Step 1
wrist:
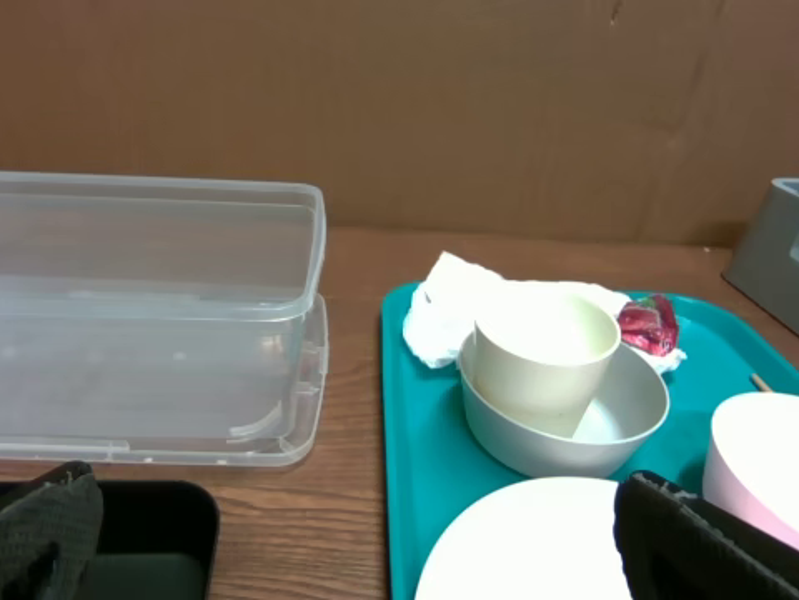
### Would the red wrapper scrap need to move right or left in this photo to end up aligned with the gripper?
left

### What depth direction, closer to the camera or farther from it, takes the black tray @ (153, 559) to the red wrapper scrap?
farther

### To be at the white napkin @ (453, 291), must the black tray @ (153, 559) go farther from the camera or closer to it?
farther

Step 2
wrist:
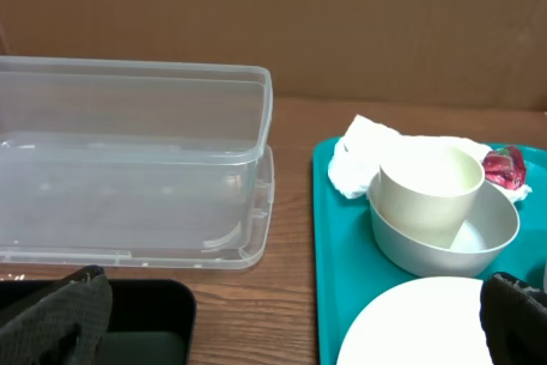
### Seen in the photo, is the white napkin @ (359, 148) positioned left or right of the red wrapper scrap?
left

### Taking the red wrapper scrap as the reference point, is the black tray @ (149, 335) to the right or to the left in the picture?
left

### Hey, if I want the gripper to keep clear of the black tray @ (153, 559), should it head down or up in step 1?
up

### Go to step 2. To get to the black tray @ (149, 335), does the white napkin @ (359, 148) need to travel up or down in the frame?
down

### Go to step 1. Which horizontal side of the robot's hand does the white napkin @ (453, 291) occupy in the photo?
right

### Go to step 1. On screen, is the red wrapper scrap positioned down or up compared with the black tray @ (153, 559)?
up

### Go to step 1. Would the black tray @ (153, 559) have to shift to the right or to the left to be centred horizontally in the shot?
right

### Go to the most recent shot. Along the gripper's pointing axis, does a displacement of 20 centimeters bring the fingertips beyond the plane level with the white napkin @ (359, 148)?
nope

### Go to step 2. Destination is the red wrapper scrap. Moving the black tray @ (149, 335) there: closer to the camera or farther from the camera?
farther

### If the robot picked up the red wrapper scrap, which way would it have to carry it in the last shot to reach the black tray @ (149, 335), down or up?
down

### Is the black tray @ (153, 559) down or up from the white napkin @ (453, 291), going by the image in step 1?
down

